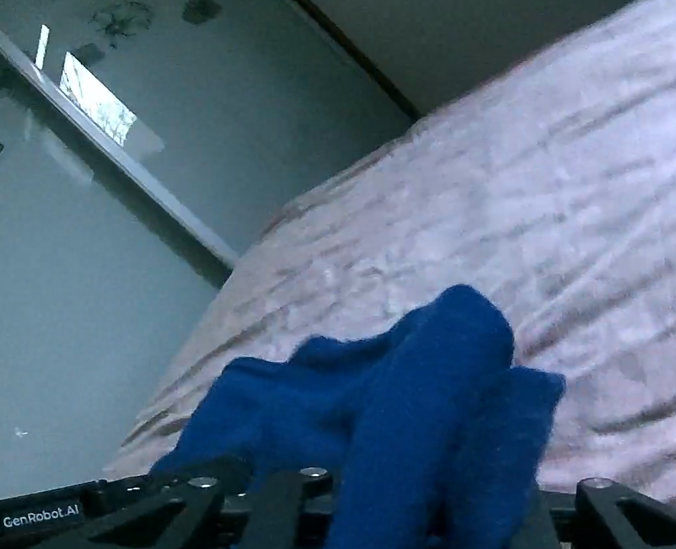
From where this photo was taken, how far away is the spot at (71, 146)?
About 38.5 in.
How far from the camera would you say the spot at (511, 321) is?
About 7.3 in.
Give me the direct distance from the spot at (173, 252) to the spot at (230, 86).
About 18.6 in.
Tell me the distance from the viewpoint to the spot at (385, 82).
About 59.9 in.
From where the camera stands, is the spot at (224, 515) or the spot at (173, 252) closer?
The spot at (224, 515).
Find the distance between the spot at (254, 201) and the camera.
About 46.6 in.
Can you tell how far the spot at (230, 86) is from the camera?
About 48.0 in.
How far apart are the spot at (385, 82) and the spot at (224, 515) in real space, point to point?
About 62.8 in.
